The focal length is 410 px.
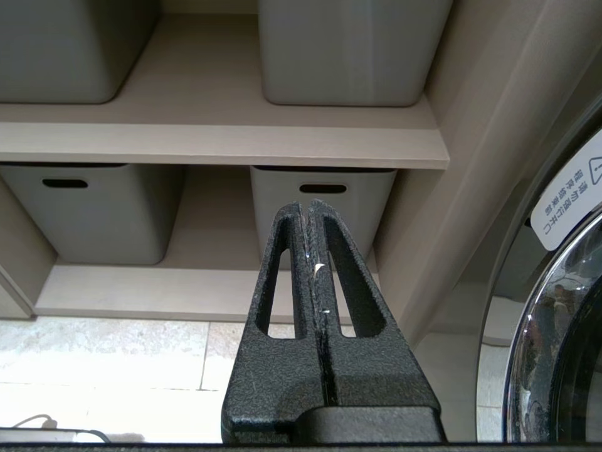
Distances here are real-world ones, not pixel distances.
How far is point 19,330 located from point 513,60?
3.174 ft

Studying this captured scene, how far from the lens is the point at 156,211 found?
808 mm

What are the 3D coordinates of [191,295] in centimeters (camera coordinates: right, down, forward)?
(-23.7, 14.8, 86.5)

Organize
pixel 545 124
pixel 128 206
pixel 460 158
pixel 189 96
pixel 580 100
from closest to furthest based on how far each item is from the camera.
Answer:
pixel 580 100, pixel 545 124, pixel 460 158, pixel 189 96, pixel 128 206

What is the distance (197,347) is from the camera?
822mm

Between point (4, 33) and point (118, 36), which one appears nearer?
point (4, 33)

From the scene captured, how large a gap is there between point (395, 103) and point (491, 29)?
0.587 ft

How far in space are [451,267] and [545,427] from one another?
283 millimetres

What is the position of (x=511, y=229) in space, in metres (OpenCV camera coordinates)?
(0.204, 0.003, 0.415)

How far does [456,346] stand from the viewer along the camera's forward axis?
52.6 cm

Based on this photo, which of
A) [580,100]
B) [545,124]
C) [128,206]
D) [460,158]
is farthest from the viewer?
[128,206]

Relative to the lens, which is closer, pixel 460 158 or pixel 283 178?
pixel 460 158

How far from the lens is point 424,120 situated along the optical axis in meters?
0.602

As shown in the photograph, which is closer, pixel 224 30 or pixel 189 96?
pixel 189 96

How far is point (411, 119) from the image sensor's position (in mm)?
605

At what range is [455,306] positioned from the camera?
534mm

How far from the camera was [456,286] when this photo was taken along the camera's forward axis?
0.532m

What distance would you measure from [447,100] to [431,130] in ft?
0.152

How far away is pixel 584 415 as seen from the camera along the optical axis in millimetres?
359

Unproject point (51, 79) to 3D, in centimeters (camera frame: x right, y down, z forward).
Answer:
(-35.1, -20.6, 54.8)

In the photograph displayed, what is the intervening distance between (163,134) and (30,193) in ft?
1.103

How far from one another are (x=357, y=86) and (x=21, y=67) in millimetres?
465

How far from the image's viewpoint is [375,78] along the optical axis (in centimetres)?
57.7
